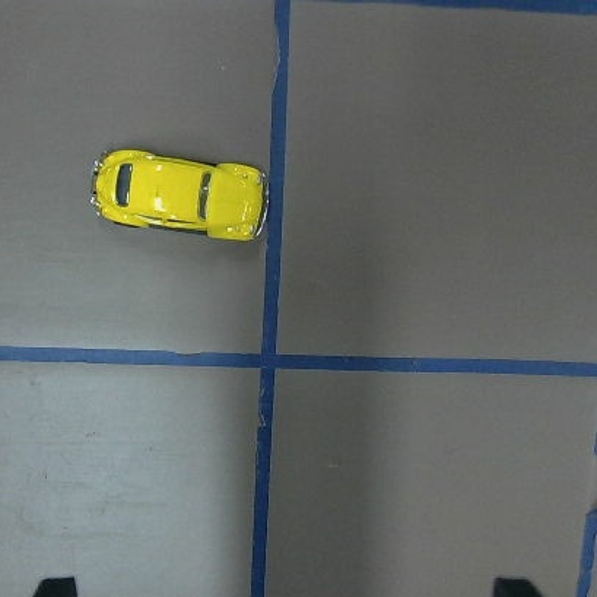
How far is the yellow beetle car from my fingertips?
Answer:
30.9 centimeters
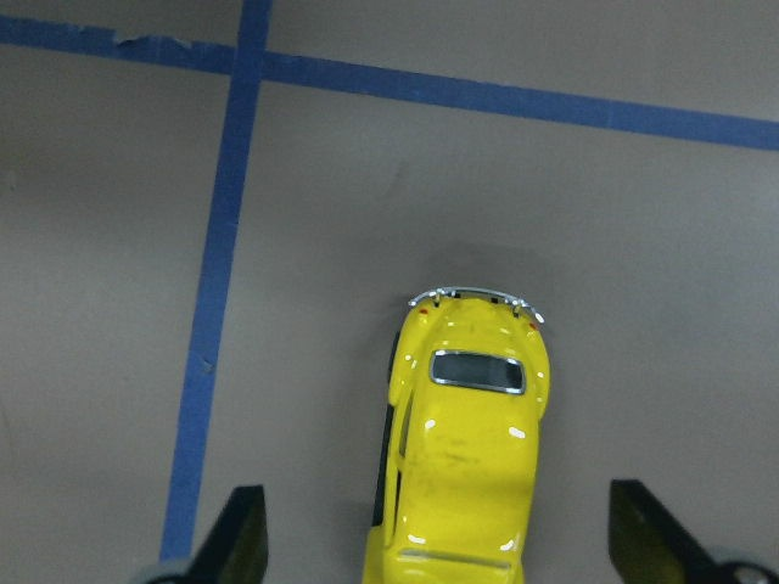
How far is the yellow beetle car from my fingertips?
Answer:
4.0 centimeters
